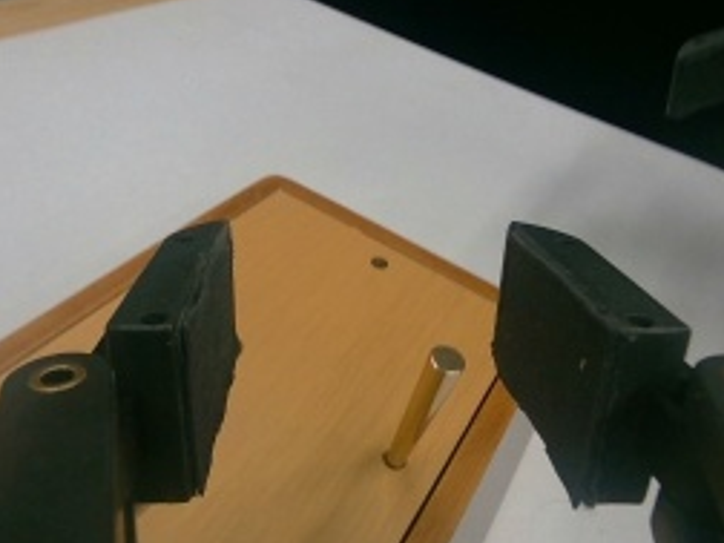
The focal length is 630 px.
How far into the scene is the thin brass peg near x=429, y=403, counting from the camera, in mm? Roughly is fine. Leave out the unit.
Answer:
141
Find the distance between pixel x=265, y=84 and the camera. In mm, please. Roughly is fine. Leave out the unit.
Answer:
360
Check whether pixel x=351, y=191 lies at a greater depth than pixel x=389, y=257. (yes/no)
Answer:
Yes.
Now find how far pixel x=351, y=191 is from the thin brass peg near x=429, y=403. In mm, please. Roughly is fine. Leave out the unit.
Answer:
168
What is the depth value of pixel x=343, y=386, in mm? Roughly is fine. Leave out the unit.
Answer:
180
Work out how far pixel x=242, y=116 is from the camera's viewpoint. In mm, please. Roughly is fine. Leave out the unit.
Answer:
325
